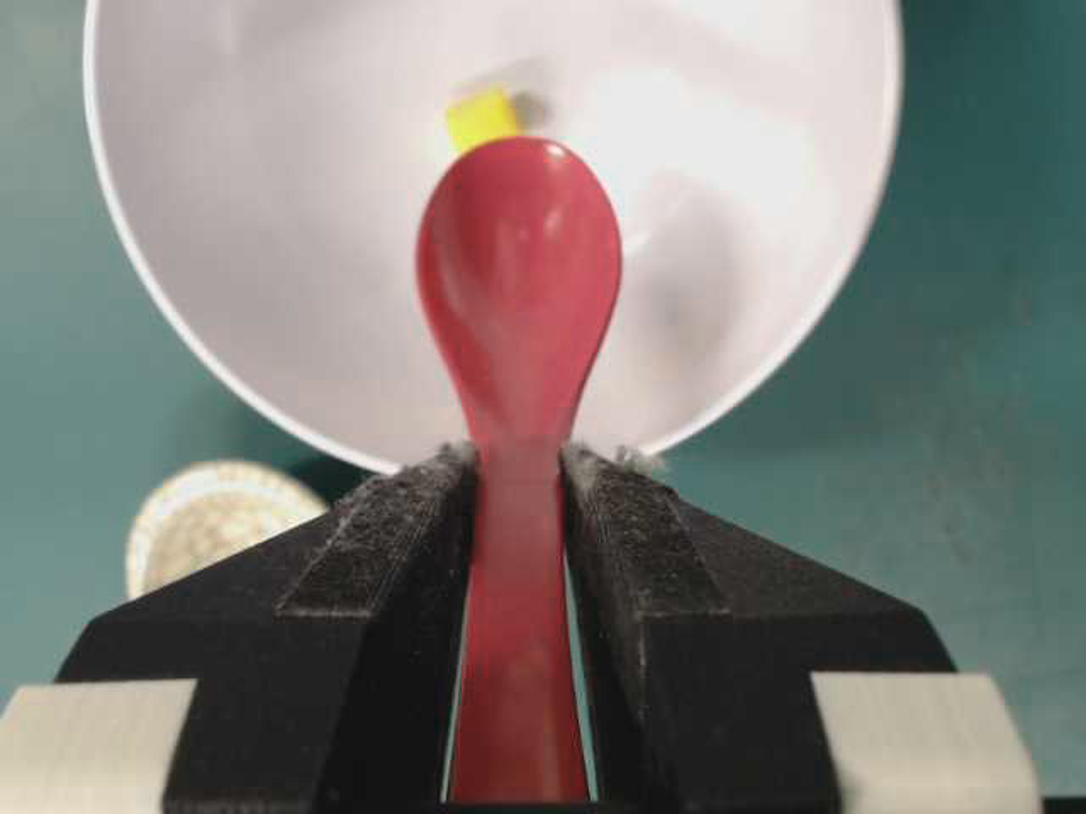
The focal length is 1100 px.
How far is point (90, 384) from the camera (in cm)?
30.4
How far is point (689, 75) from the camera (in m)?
0.240
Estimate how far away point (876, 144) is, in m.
0.197
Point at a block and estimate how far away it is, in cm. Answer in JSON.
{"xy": [481, 114], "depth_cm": 23.1}
